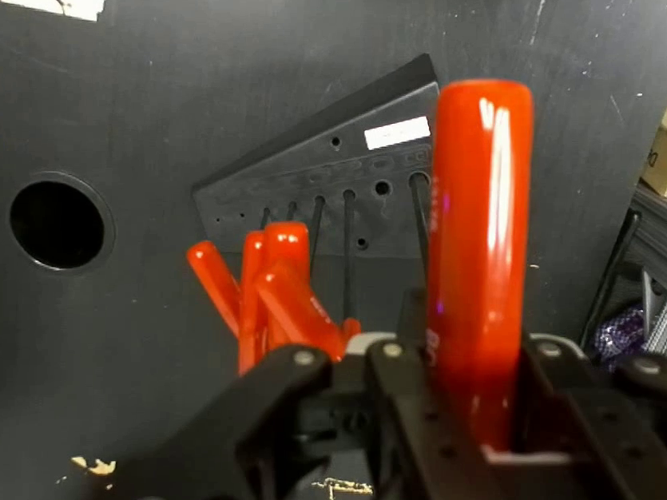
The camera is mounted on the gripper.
[INFO] less depth (the spot at pixel x=359, y=238 vs the orange handle at x=484, y=236): The orange handle at x=484, y=236
[INFO] line length the spot at pixel x=310, y=474 to the orange handle at x=484, y=236: 0.06 metres
[INFO] est. distance the spot at pixel x=359, y=238 to the spot at pixel x=456, y=363: 0.30 metres
